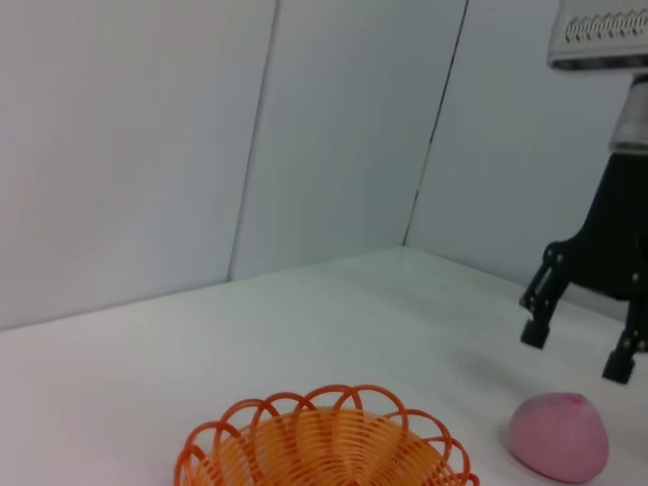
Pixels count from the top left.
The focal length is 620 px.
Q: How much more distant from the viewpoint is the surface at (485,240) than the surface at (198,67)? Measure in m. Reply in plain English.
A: Measured from the camera, the surface at (485,240) sits behind the surface at (198,67) by 0.348 m.
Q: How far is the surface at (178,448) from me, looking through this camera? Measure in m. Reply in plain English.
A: From the look of it, the surface at (178,448) is 0.357 m from the camera.
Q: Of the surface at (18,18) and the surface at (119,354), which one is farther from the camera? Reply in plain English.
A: Given the surface at (119,354) and the surface at (18,18), the farther one from the lens is the surface at (119,354).
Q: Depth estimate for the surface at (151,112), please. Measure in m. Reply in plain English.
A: The camera is separated from the surface at (151,112) by 0.483 m.
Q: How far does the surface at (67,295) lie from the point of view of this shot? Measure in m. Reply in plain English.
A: The surface at (67,295) lies at roughly 0.479 m from the camera.
